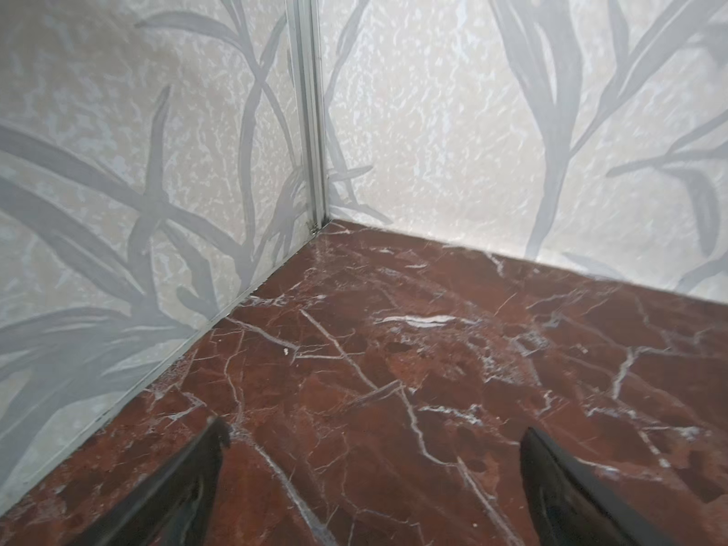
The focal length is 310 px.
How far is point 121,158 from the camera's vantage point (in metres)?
0.297

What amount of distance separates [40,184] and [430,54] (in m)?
0.449

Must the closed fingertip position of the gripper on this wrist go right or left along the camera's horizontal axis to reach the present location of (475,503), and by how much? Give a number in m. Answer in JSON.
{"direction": "right", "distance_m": 0.079}

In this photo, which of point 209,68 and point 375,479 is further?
point 209,68

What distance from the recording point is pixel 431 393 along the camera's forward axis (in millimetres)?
291

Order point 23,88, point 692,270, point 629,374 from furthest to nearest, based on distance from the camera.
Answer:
point 692,270 → point 629,374 → point 23,88

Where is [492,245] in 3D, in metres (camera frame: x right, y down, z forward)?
(0.219, -0.044, 0.515)

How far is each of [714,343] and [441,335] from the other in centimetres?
31.0

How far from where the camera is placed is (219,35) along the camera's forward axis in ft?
1.172

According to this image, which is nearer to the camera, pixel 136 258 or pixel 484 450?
pixel 484 450

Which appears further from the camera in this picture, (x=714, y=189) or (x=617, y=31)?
(x=714, y=189)

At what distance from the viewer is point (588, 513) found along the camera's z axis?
0.212ft

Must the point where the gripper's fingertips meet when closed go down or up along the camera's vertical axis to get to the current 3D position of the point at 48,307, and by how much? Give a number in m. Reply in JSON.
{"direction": "up", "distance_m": 0.022}

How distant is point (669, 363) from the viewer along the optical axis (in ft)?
1.034

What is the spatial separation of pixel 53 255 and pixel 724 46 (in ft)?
2.248

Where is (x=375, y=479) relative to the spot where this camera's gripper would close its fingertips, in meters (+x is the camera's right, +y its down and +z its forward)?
(0.007, 0.097, 0.139)

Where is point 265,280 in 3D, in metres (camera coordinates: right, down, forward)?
(-0.136, 0.010, 0.429)

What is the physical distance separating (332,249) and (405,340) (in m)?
0.208

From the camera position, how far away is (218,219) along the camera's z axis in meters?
0.415

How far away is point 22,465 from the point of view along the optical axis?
0.274 metres

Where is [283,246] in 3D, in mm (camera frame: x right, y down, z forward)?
(-144, -45, 555)

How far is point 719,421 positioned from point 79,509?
1.708ft

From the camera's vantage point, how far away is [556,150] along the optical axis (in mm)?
421

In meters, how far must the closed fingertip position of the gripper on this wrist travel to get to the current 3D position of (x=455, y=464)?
0.187

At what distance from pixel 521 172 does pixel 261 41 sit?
0.403 meters

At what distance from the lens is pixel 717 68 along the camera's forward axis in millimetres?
325

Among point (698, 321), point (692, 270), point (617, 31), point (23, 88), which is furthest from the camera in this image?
point (692, 270)
